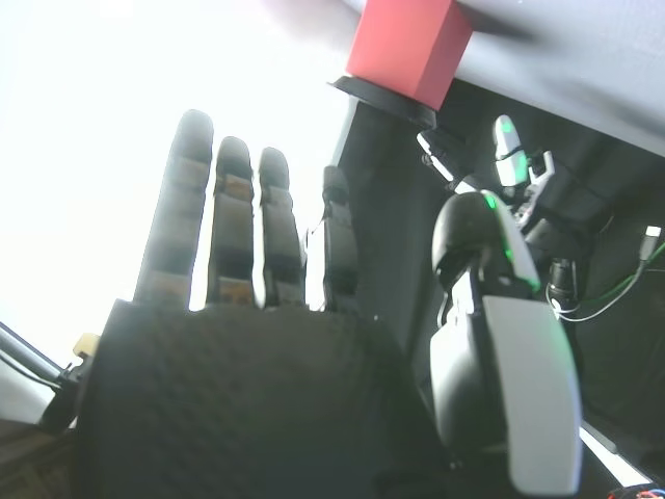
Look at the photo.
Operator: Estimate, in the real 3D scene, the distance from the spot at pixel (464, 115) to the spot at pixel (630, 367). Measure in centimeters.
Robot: Approx. 85.1 cm.
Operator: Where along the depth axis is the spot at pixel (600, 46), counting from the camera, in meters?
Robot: Approx. 0.357 m.
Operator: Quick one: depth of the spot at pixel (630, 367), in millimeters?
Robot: Approx. 908 mm.
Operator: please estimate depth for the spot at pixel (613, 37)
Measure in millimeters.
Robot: Approx. 323 mm.
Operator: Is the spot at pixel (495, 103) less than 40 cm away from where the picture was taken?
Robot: No.
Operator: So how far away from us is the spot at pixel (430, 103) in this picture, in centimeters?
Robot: Approx. 47.7 cm.
